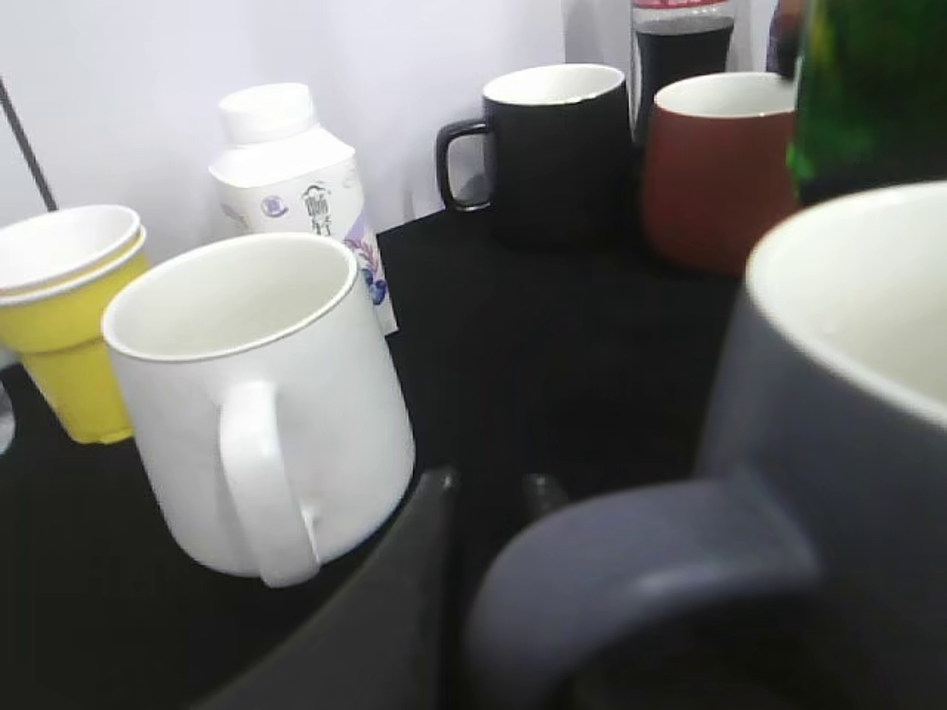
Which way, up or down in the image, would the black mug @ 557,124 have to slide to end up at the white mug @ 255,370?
Down.

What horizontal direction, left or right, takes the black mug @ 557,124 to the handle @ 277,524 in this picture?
Left.

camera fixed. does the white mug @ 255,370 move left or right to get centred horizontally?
Right.

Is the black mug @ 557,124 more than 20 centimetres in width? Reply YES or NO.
NO.

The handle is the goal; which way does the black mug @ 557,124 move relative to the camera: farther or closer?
Closer.

